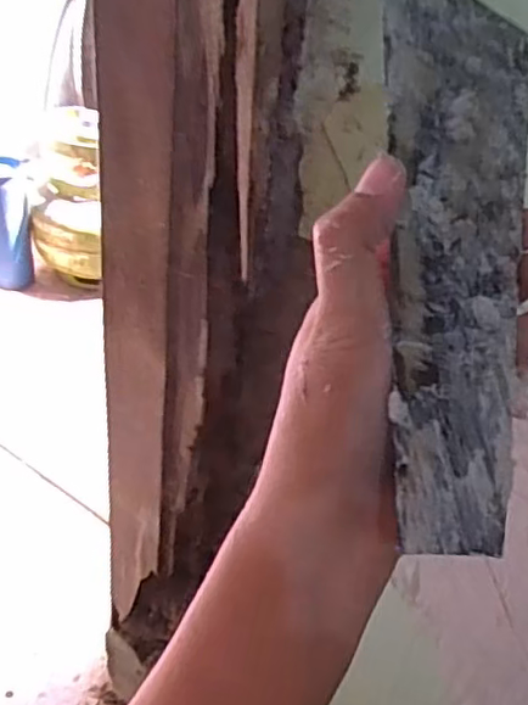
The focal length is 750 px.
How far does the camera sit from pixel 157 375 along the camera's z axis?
0.516 metres

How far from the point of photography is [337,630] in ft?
0.873

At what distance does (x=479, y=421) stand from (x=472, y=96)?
0.123 m

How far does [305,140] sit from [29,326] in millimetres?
1156

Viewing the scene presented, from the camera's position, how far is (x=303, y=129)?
425 millimetres

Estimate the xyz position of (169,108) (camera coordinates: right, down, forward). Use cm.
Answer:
(-5.1, -13.2, 41.7)

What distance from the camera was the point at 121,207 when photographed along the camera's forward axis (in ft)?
1.497

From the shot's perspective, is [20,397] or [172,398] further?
[20,397]

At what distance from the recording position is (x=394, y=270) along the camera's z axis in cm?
25.1

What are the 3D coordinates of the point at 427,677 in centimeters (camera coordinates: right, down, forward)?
(12.9, 25.6, 58.3)

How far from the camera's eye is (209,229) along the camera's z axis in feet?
1.445

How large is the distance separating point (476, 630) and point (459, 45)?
0.389 metres

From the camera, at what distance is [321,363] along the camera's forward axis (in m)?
0.249

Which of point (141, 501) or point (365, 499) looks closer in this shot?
point (365, 499)

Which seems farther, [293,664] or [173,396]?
[173,396]

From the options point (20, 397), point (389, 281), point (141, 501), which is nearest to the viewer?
point (389, 281)

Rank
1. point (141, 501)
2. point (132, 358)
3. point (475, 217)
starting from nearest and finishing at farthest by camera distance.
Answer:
point (475, 217) → point (132, 358) → point (141, 501)

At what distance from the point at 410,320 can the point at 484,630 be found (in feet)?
1.127

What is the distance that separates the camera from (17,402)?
1.470 m

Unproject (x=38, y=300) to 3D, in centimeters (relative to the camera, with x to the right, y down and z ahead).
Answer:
(-44.3, -10.2, 148.6)

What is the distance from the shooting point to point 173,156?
1.395 ft

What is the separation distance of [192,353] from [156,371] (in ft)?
0.127
